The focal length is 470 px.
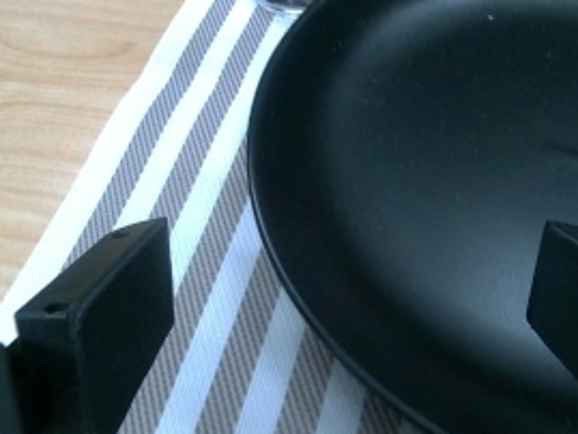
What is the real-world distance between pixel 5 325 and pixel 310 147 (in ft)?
0.400

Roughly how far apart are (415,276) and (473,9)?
123 millimetres

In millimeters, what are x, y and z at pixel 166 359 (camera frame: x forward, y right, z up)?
(148, -39, -45)

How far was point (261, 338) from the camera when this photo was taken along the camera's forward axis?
5.80 inches

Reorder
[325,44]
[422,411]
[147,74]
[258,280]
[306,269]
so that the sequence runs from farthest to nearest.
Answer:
[147,74] → [325,44] → [258,280] → [306,269] → [422,411]

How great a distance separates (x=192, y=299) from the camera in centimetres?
15.7

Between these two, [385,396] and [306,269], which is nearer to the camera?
[385,396]

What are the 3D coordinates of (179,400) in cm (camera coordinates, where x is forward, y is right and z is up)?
(14.1, -3.3, -5.6)

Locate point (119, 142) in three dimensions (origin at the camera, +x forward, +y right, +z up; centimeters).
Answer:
(19.6, -7.0, 3.1)

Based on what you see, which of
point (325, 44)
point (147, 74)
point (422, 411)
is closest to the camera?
point (422, 411)

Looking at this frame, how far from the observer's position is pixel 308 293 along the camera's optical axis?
0.128m

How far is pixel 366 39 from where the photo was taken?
18.9cm

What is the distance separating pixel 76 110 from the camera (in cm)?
21.0

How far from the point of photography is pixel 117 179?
187 millimetres

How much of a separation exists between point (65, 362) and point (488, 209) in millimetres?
137

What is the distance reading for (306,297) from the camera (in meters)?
0.126

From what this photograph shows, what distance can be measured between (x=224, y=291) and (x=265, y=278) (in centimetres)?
1.4

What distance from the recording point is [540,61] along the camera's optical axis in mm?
184

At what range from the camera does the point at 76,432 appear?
6.8 cm

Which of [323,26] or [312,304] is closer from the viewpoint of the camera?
[312,304]

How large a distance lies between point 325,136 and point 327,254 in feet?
0.162

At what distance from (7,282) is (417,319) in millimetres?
144
